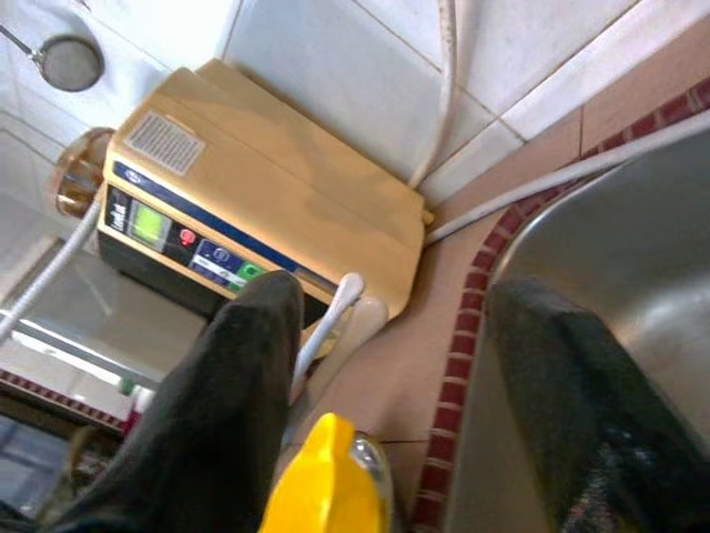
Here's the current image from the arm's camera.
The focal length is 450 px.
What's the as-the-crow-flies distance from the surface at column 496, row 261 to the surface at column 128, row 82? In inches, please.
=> 18.8
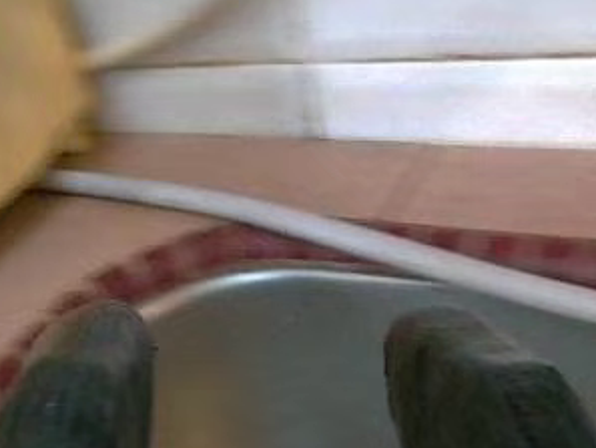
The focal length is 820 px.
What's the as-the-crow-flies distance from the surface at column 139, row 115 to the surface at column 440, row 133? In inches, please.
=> 6.2
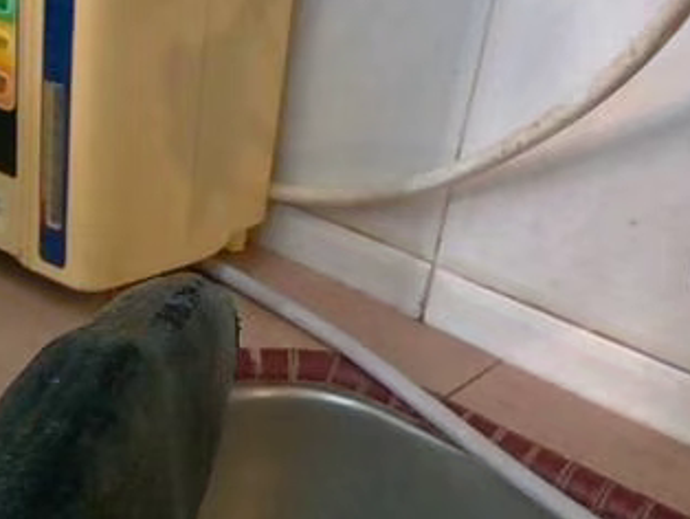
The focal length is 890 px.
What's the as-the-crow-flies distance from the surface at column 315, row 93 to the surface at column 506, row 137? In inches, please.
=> 5.5
